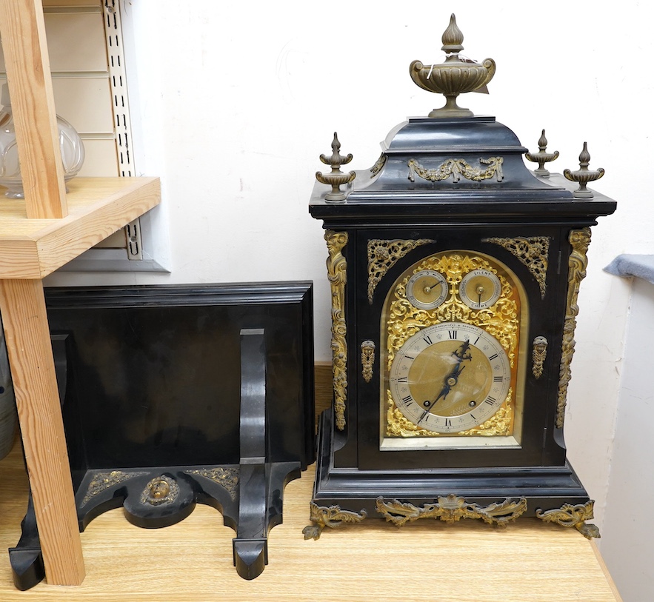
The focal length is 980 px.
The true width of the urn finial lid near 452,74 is 4.4 inches.
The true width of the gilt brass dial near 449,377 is 6.6 inches.
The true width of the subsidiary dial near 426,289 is 2.2 inches.
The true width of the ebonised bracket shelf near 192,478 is 19.0 inches.
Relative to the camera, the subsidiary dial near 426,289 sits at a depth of 52.4 inches.
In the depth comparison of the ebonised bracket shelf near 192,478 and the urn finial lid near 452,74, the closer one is the urn finial lid.
